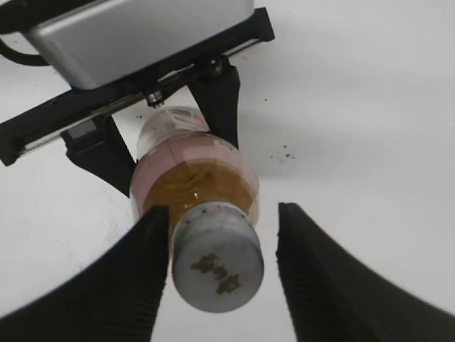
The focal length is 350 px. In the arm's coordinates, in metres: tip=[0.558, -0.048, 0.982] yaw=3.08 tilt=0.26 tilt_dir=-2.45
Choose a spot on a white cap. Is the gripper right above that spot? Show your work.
White cap: pixel (218, 263)
Going straight down, the gripper lands at: (226, 231)
Offset right in the picture: about -0.006 m
Offset up in the picture: about -0.003 m
Picture right, in the arm's axes = (cos(yaw), sin(yaw)) = (cos(3.08), sin(3.08)) = (-0.998, 0.062)
Picture up, in the arm's axes = (-sin(yaw), cos(yaw)) = (-0.062, -0.998)
Move = offset right * picture right + offset up * picture up = -0.006 * (-0.998, 0.062) + (-0.003) * (-0.062, -0.998) = (0.006, 0.003) m
New position = tip + move = (0.558, -0.048) + (0.006, 0.003) = (0.564, -0.045) m
Length of the move = sqrt(0.006^2 + 0.003^2) = 0.007 m
Lined up (within 0.02 m)? 0.007 < 0.02, so yes
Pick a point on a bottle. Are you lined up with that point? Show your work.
Bottle: pixel (190, 171)
Going straight down, the gripper lands at: (226, 231)
Offset right in the picture: about -0.009 m
Offset up in the picture: about 0.013 m
Picture right, in the arm's axes = (cos(yaw), sin(yaw)) = (cos(3.08), sin(3.08)) = (-0.998, 0.062)
Picture up, in the arm's axes = (-sin(yaw), cos(yaw)) = (-0.062, -0.998)
Move = offset right * picture right + offset up * picture up = -0.009 * (-0.998, 0.062) + 0.013 * (-0.062, -0.998) = (0.008, -0.014) m
New position = tip + move = (0.558, -0.048) + (0.008, -0.014) = (0.566, -0.062) m
Length of the move = sqrt(0.008^2 + (-0.014)^2) = 0.016 m
Lined up (within 0.02 m)? 0.016 < 0.02, so yes
